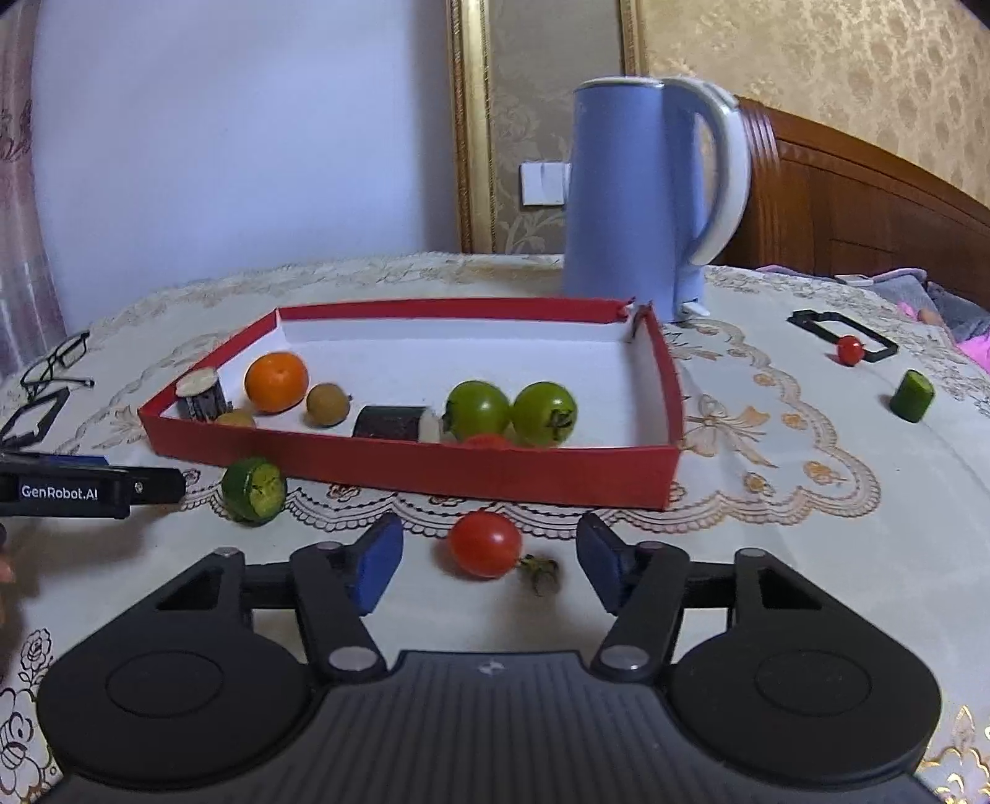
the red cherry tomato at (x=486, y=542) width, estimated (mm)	27
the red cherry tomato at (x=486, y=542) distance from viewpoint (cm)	16.4
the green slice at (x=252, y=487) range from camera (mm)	188
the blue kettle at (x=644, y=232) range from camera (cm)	36.6
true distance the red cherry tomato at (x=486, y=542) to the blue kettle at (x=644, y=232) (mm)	317
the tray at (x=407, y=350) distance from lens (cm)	35.7
